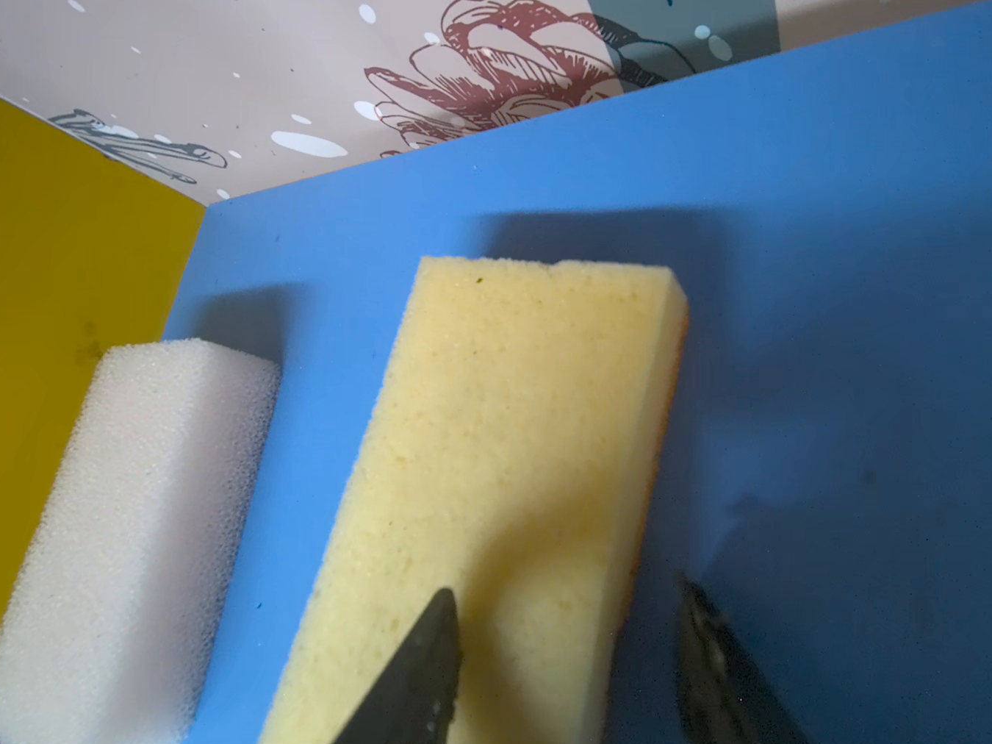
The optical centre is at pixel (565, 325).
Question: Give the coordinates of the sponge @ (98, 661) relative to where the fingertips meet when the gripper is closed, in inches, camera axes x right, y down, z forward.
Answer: (-5.0, 1.3, 1.6)

